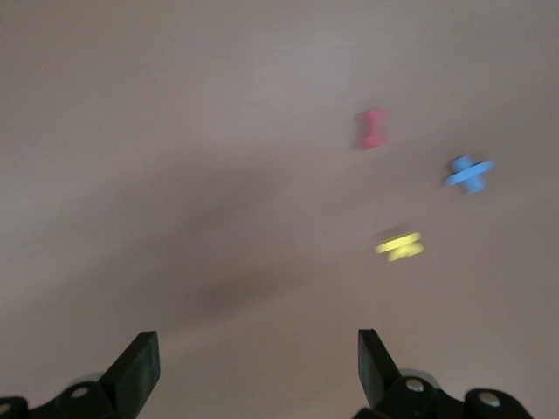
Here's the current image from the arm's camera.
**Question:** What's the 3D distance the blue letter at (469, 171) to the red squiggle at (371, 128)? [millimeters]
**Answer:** Roughly 102 mm in a straight line.

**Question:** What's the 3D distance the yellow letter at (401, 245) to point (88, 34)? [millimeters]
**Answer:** Roughly 329 mm in a straight line.

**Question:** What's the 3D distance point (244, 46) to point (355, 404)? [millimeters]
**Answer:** Roughly 382 mm in a straight line.

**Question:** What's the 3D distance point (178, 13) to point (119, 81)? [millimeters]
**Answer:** Roughly 74 mm in a straight line.

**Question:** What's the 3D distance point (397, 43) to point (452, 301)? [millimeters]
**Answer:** Roughly 261 mm in a straight line.

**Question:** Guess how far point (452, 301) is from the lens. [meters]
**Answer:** 0.353 m from the camera.

